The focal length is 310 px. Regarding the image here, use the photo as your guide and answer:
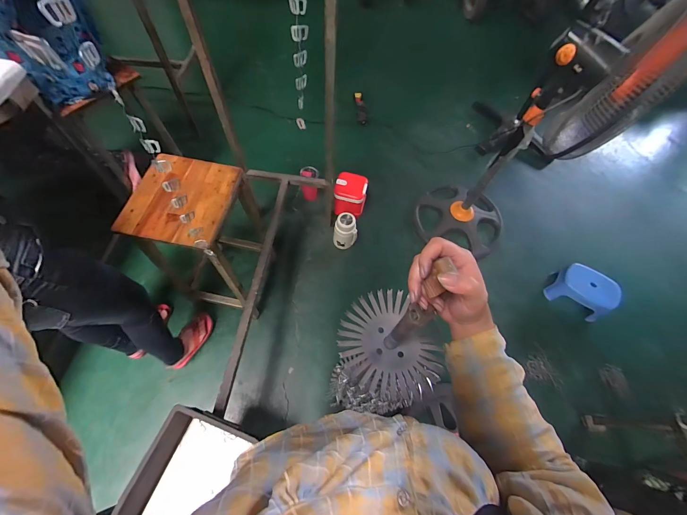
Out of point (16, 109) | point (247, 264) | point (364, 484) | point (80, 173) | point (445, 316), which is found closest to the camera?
point (364, 484)

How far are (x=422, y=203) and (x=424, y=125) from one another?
2.474 ft

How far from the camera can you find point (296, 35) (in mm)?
607

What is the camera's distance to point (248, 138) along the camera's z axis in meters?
1.949

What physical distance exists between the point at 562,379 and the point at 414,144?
5.010 ft

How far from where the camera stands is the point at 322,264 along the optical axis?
1514mm

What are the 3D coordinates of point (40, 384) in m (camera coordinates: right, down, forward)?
(-0.164, 0.069, 0.167)

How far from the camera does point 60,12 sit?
36.7 cm

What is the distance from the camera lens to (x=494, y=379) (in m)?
0.341

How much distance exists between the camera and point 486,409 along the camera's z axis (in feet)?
1.130

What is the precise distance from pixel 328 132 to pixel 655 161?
234.5 centimetres

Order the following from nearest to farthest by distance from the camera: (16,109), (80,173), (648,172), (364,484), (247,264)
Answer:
(364,484)
(16,109)
(80,173)
(247,264)
(648,172)

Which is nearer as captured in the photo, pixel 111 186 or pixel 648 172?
pixel 111 186

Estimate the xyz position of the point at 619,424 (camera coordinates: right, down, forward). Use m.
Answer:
(1.003, 0.606, 1.121)

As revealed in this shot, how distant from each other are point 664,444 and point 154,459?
1.593 m

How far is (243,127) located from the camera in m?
1.956

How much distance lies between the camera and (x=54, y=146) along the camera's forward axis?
44.10 inches

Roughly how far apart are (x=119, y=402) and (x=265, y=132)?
1.555m

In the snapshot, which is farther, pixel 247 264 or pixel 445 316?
pixel 247 264

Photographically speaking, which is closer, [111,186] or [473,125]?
[111,186]

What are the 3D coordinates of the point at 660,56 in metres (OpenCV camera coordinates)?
(0.731, -0.463, 0.710)

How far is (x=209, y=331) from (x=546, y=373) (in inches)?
56.54

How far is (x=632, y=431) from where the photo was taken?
109.6 cm
